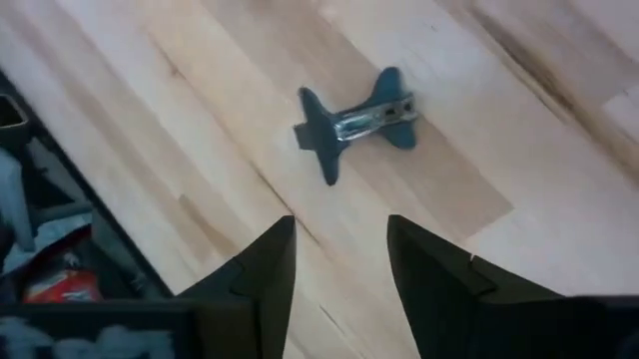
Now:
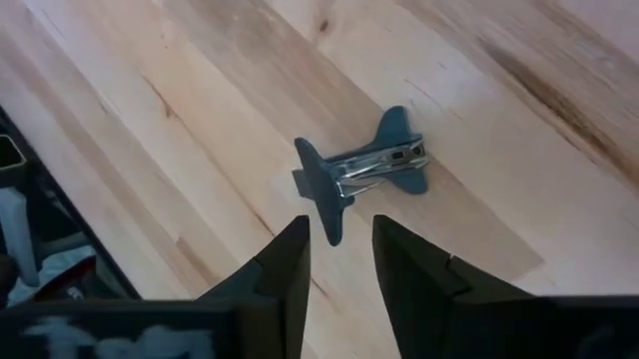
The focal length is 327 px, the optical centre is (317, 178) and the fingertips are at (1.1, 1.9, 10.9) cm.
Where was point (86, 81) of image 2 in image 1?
[94, 46]
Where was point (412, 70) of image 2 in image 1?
[407, 34]
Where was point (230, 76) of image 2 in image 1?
[234, 36]
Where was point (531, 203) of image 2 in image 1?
[506, 156]
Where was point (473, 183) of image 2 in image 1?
[456, 138]
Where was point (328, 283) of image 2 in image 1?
[320, 231]
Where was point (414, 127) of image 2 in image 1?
[406, 85]
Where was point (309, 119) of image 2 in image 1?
[308, 76]
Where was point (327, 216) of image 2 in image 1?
[325, 161]
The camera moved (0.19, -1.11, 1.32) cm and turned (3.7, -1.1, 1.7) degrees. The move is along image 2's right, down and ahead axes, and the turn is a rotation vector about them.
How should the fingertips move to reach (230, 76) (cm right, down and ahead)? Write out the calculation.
Match in image 1: (234, 36)
Lens distortion: small
Corrected for the turn = (234, 36) rotated by (-3.7, 1.1, -1.7) degrees = (239, 63)
Parallax in y = 63 - 76 = -13 px
Pixels from centre = 63 - 178 = -115 px
Depth = (focal length × move down - pixels from centre × move ahead) / parallax = (327 × (-1.11) - (-115) × 1.32) / (-13) = (-362.97 - (-151.8)) / (-13) = -211.17 / (-13) = 16.2 cm
Right of the camera = (x - centre x) × depth / focal length = (230 - 317) × 16.2 / 327 = -4.3 cm
Down from the camera = (y - centre y) × depth / focal length = (76 - 178) × 16.2 / 327 = -5.1 cm
From the fingertips = (right, down, depth) - fingertips = (-4.3, -5.1, 16.2) - (1.1, 1.9, 10.9) = (-5.4, -7.0, 5.3) cm
Would closing now pinch that exact spot? no
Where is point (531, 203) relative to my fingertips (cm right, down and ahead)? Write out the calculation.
Match in image 1: (506, 156)
Lens distortion: small
Corrected for the turn = (506, 156) rotated by (-3.7, 1.1, -1.7) degrees = (513, 171)
Parallax in y = 171 - 203 = -32 px
Pixels from centre = 171 - 178 = -7 px
Depth = (focal length × move down - pixels from centre × move ahead) / parallax = (327 × (-1.11) - (-7) × 1.32) / (-32) = (-362.97 - (-9.24)) / (-32) = -353.73 / (-32) = 11.1 cm
Right of the camera = (x - centre x) × depth / focal length = (531 - 317) × 11.1 / 327 = 7.3 cm
Down from the camera = (y - centre y) × depth / focal length = (203 - 178) × 11.1 / 327 = 0.8 cm
From the fingertips = (right, down, depth) - fingertips = (7.3, 0.8, 11.1) - (1.1, 1.9, 10.9) = (6.2, -1.1, 0.2) cm
Would closing now pinch that exact spot? no
